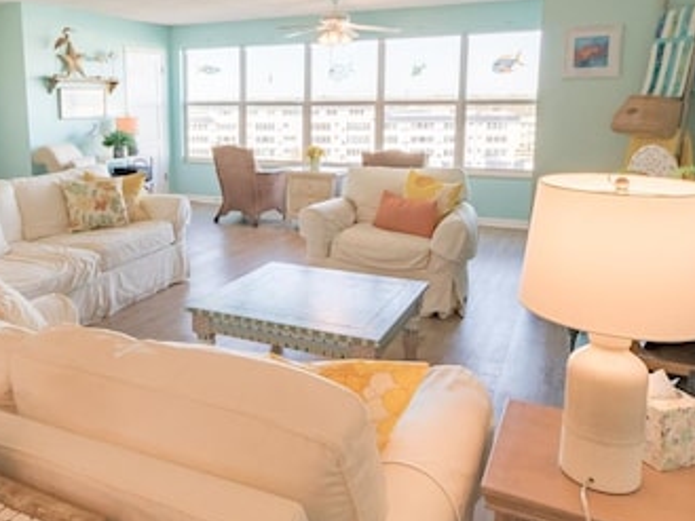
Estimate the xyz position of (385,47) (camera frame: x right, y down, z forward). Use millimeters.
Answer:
(412, -2474, 7129)

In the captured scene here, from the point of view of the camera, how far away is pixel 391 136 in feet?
24.1

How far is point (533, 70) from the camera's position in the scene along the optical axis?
671 cm

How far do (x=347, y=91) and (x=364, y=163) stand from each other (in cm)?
147

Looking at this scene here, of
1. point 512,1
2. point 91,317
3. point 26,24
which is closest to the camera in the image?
point 91,317

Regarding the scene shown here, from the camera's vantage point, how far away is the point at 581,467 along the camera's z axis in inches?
53.3

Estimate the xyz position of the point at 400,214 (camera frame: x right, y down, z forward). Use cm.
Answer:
(33, -33, 432)

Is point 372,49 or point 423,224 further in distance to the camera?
point 372,49

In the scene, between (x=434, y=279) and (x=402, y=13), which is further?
(x=402, y=13)

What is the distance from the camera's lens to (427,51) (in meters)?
6.98

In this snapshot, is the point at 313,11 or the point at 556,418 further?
the point at 313,11

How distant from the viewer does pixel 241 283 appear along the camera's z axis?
3.26 meters

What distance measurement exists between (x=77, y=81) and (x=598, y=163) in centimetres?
502

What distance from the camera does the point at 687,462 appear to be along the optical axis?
1446mm

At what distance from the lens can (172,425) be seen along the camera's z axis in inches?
40.7

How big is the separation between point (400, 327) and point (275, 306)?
1.88 feet

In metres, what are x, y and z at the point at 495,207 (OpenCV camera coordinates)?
(1.52, -0.59, 6.97)

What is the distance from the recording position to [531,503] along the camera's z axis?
1.31m

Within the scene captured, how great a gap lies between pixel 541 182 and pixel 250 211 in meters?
5.43

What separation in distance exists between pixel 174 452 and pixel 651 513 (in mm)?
877

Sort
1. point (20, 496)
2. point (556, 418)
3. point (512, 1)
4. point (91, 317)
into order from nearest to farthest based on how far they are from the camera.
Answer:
point (20, 496), point (556, 418), point (91, 317), point (512, 1)

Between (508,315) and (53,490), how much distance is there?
138 inches

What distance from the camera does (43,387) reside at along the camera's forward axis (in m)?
1.12
